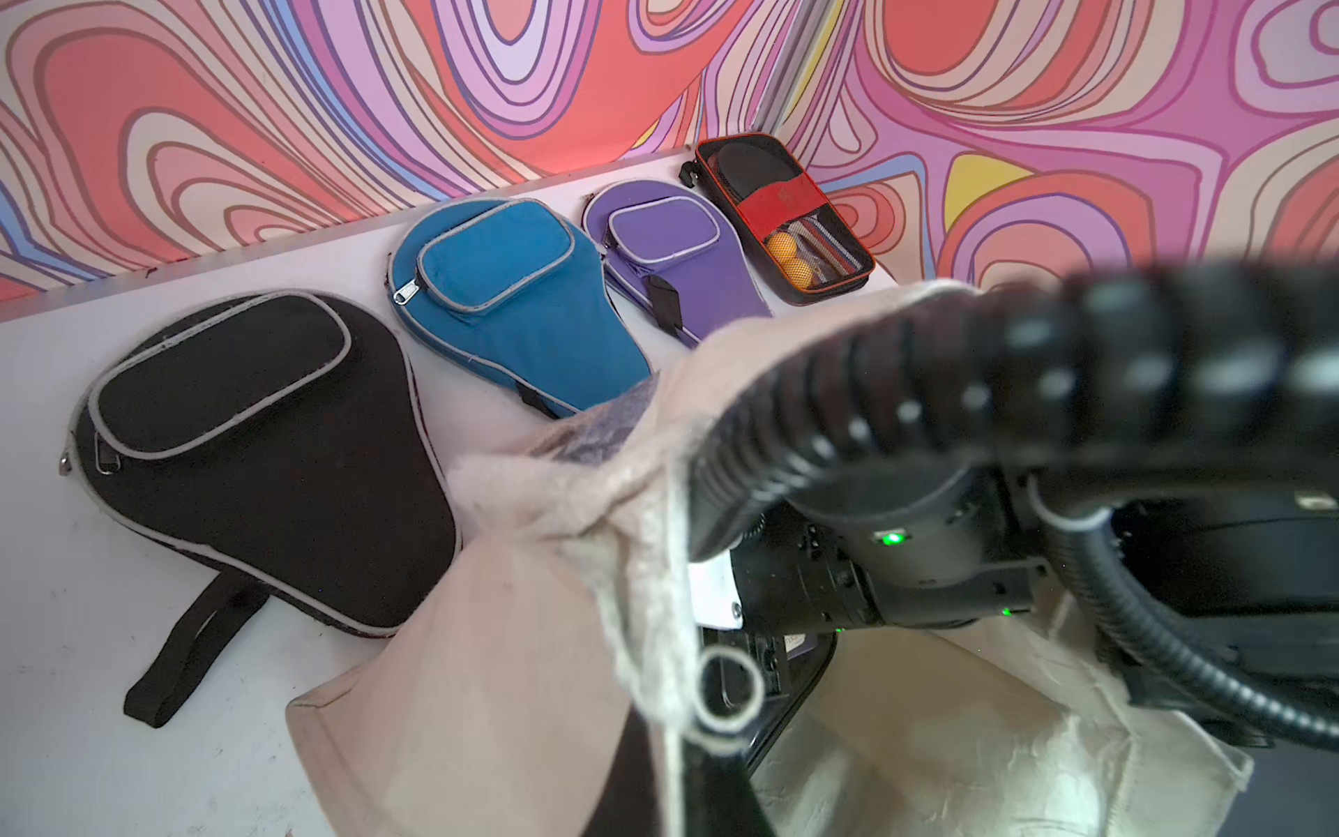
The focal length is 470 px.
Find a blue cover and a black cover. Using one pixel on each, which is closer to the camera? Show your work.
Blue cover: pixel (495, 274), depth ≈ 43.7 cm
Black cover: pixel (258, 455), depth ≈ 32.1 cm
Depths: 32.1 < 43.7
Closer to the camera: black cover
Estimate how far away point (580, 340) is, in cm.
44.7
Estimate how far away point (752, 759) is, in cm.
28.7
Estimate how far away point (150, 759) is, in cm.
26.1
